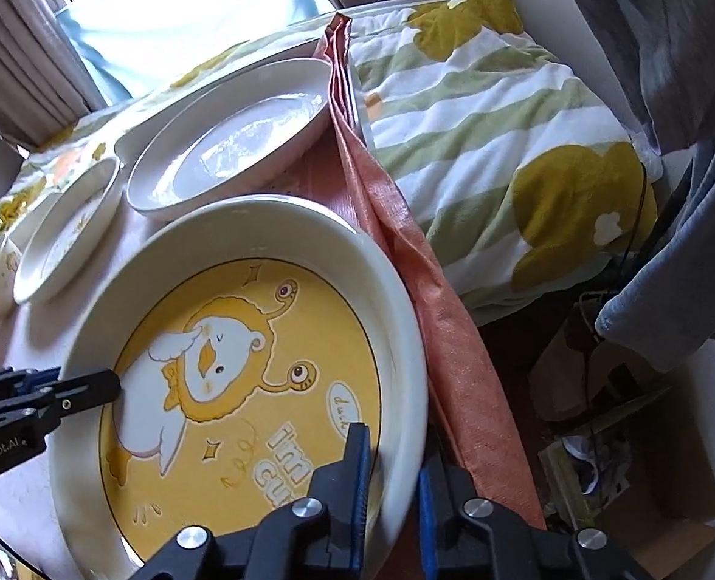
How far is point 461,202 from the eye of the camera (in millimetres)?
431

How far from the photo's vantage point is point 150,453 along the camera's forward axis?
150 millimetres

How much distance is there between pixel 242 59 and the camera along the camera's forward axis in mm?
874

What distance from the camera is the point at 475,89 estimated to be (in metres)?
0.51

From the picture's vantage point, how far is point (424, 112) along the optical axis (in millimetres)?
523

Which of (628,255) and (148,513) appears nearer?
(148,513)

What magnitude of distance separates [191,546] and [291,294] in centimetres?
12.4

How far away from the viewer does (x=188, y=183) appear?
0.878ft

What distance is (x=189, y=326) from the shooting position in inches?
7.13

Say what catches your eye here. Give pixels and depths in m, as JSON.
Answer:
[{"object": "striped blanket", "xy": [509, 128], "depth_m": 0.450}]

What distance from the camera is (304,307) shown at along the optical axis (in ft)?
0.55

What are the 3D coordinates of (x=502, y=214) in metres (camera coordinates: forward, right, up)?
(0.420, 0.171, 0.094)

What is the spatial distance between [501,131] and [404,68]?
0.844 feet

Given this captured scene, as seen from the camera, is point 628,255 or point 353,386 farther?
point 628,255

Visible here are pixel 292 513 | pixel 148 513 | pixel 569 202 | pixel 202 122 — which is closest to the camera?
pixel 292 513

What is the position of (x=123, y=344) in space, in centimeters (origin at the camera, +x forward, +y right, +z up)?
(18.6, -13.8, -2.7)

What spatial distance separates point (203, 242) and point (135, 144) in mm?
258

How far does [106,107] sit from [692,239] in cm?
189.2
